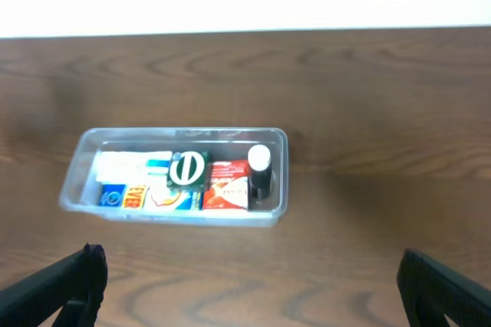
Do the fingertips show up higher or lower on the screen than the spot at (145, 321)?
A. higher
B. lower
A. higher
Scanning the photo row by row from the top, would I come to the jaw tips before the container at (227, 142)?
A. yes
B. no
B. no
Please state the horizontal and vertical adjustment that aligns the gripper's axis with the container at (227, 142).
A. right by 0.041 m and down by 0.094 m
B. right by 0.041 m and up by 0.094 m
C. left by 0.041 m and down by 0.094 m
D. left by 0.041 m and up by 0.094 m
C. left by 0.041 m and down by 0.094 m
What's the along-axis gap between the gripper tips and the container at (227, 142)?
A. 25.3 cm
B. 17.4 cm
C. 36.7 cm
C. 36.7 cm
